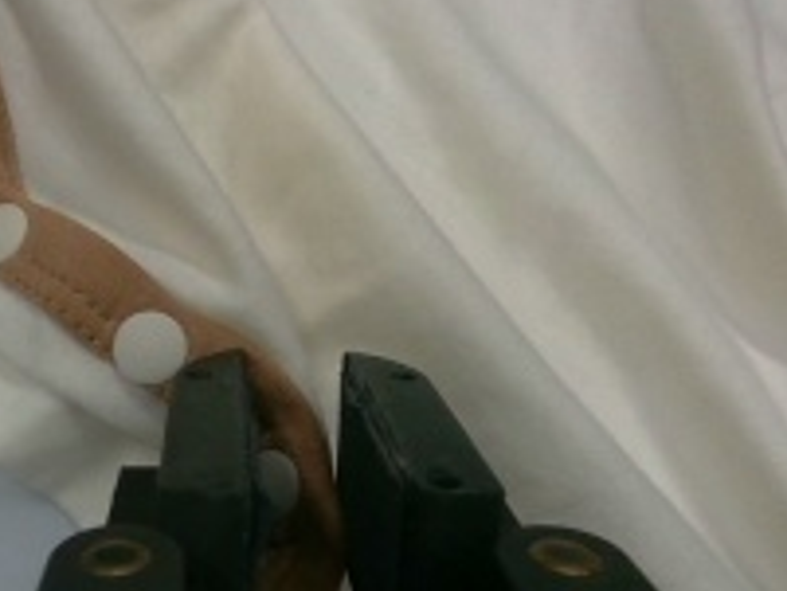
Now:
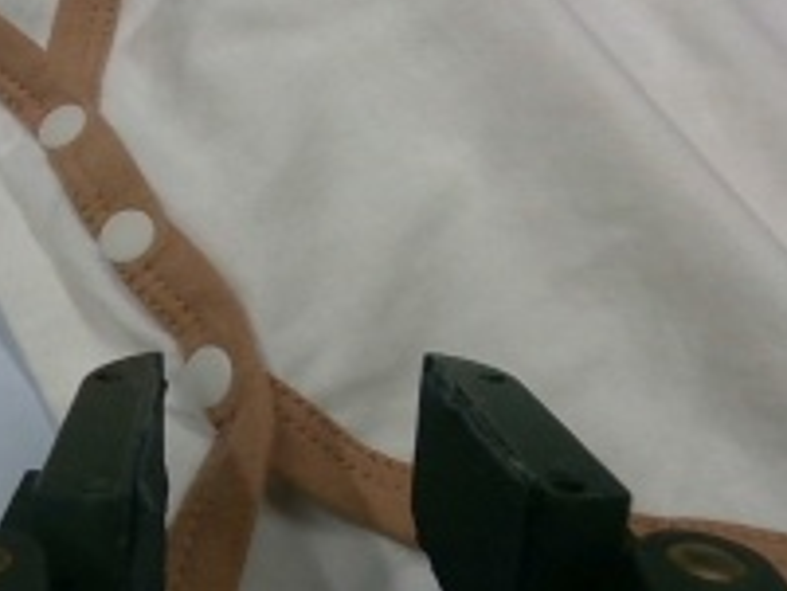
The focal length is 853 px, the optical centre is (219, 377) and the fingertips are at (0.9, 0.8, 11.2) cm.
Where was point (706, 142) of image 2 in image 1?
[426, 189]
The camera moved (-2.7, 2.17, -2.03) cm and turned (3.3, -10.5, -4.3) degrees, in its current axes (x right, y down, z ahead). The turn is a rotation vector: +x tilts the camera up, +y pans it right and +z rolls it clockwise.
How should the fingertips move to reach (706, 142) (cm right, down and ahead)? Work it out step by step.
In image 1: (426, 189)
Lens distortion: small
With the camera's turn undone = (426, 189) rotated by (-3.3, 10.5, 4.3) degrees = (611, 252)
Parallax in y = 252 - 142 = 110 px
Pixels from centre = 252 - 377 = -125 px
Depth = (focal length * move down - pixels from centre * move ahead) / parallax = (853 * 2.17 - (-125) * (-2.03)) / 110 = (1851.01 - 253.75) / 110 = 1597.26 / 110 = 14.5 cm
Right of the camera = (x - centre x) * depth / focal length = (706 - 219) * 14.5 / 853 = 8.3 cm
Down from the camera = (y - centre y) * depth / focal length = (142 - 377) * 14.5 / 853 = -4.0 cm
Offset = (right, down, depth) - fingertips = (8.3, -4.0, 14.5) - (0.9, 0.8, 11.2) = (7.4, -4.8, 3.3) cm
Between the fingers? no
